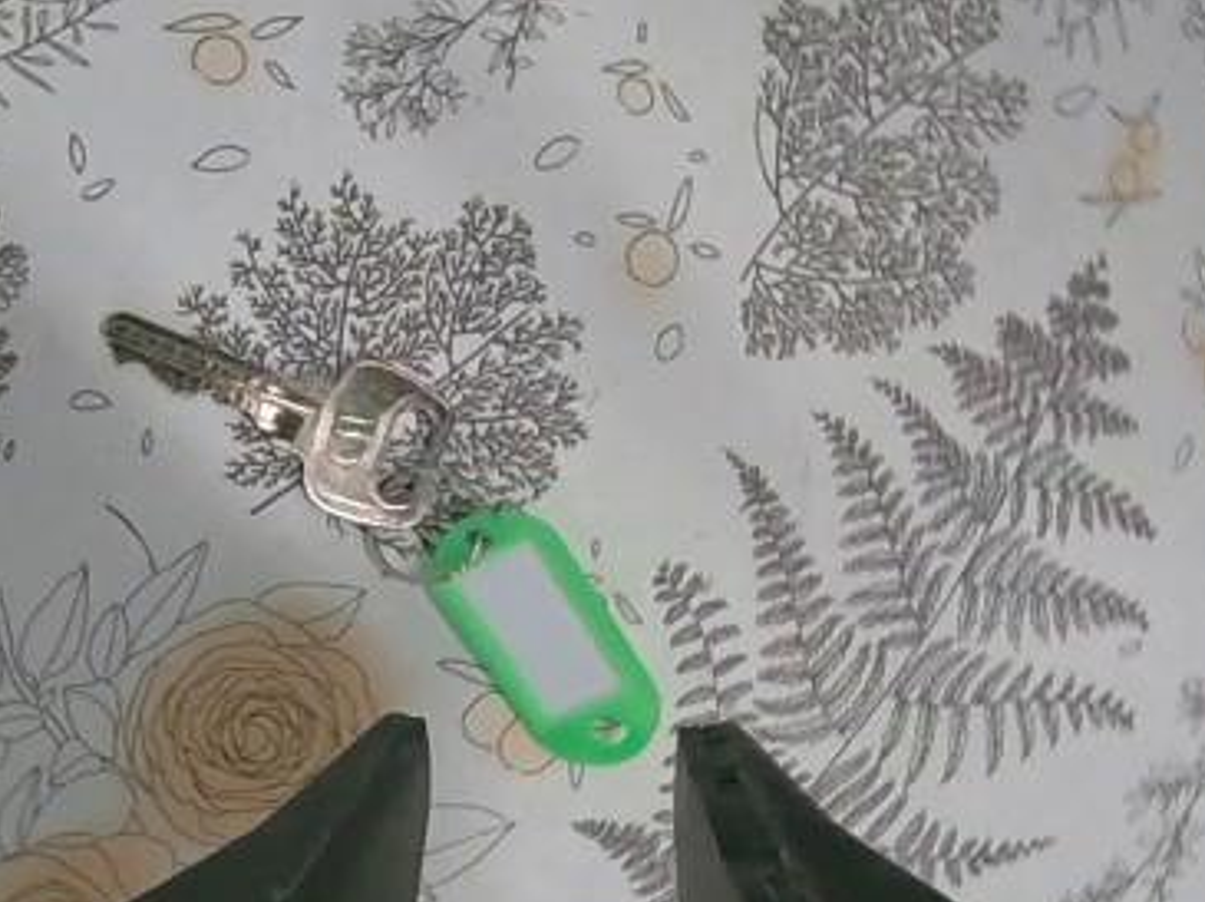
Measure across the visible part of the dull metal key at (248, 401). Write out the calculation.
Physical size ~ 5.0 cm
Opposite edges: (116, 358), (438, 465)
Size in the image = sqrt((438 - 116)**2 + (465 - 358)**2) = 339 px
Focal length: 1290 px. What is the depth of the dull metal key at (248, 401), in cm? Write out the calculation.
Distance from the camera = focal length * physical size / size in the image = 1290 * 5.0 / 339 = 19.0 cm
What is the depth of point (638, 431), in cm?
21.2
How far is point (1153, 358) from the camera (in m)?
0.243
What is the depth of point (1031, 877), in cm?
24.8
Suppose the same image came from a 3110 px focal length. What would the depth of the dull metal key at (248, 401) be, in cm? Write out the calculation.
Distance from the camera = focal length * physical size / size in the image = 3110 * 5.0 / 339 = 45.9 cm
